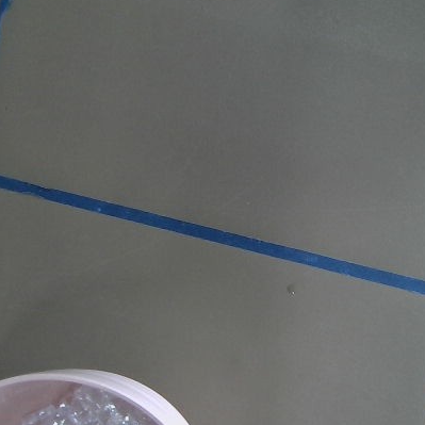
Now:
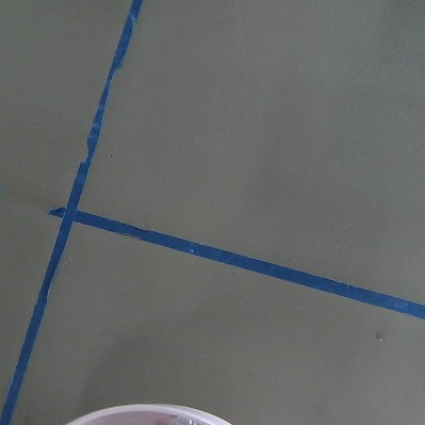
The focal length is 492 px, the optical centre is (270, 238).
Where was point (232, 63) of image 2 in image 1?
[132, 4]
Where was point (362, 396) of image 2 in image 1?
[275, 347]
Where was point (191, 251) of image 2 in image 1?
[98, 210]
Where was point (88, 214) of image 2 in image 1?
out of view
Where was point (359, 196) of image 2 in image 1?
[269, 150]
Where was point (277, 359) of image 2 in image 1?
[191, 316]
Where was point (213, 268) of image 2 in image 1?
[122, 227]
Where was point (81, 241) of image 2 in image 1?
out of view
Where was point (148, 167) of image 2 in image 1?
[47, 121]
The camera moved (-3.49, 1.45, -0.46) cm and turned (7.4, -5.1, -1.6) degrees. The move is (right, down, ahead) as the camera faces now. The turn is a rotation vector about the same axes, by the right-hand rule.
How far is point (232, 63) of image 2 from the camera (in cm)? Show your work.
Same point in image 1: (132, 4)
Lens distortion: small
With the camera's turn undone = (132, 4) rotated by (-7.4, 5.1, 1.6) degrees = (189, 79)
Parallax in x = 189 - 232 = -43 px
Pixels from centre = 189 - 270 = -81 px
Depth = (focal length × move right - pixels from centre × move ahead) / parallax = (492 × (-3.49) - (-81) × (-0.46)) / (-43) = (-1717.08 - 37.26) / (-43) = -1754.34 / (-43) = 40.8 cm
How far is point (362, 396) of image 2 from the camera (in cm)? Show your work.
Same point in image 1: (275, 347)
Lens distortion: small
With the camera's turn undone = (275, 347) rotated by (-7.4, 5.1, 1.6) degrees = (316, 417)
Parallax in x = 316 - 362 = -46 px
Pixels from centre = 316 - 270 = 46 px
Depth = (focal length × move right - pixels from centre × move ahead) / parallax = (492 × (-3.49) - 46 × (-0.46)) / (-46) = (-1717.08 - (-21.16)) / (-46) = -1695.92 / (-46) = 36.9 cm
